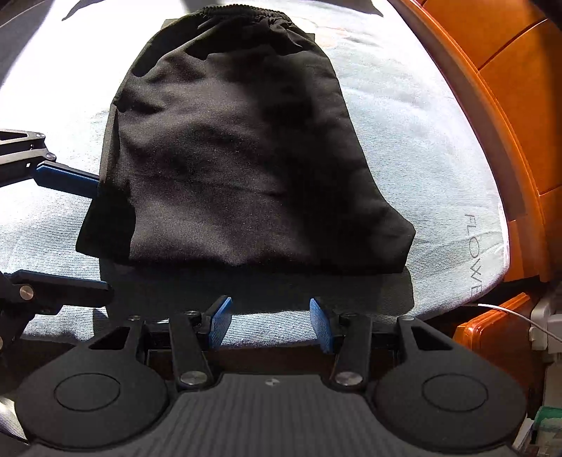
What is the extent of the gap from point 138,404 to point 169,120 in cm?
21.9

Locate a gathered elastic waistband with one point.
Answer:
(242, 12)

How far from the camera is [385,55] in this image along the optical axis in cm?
34.7

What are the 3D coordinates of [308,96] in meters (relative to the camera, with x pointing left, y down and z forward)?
(-0.032, -0.143, 0.226)

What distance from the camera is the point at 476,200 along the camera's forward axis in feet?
0.985

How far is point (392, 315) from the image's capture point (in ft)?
0.762

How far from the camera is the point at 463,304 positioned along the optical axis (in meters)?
0.265

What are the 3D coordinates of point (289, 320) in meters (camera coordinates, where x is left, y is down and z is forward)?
(-0.012, 0.065, 0.211)

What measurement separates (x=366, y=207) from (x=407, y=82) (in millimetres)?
300

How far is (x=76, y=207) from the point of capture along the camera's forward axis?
0.631ft

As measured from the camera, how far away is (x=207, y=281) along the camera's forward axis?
0.668 ft

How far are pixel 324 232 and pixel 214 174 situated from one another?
0.101 meters

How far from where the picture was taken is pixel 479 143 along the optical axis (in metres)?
0.357

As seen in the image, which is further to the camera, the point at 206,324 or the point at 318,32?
the point at 318,32

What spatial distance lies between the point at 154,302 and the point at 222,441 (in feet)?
0.584

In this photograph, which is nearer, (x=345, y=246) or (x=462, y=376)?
(x=462, y=376)

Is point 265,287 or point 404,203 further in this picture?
point 404,203

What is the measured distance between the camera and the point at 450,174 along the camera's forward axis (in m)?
0.296

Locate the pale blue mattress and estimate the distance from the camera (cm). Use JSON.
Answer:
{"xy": [415, 148], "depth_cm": 29.1}
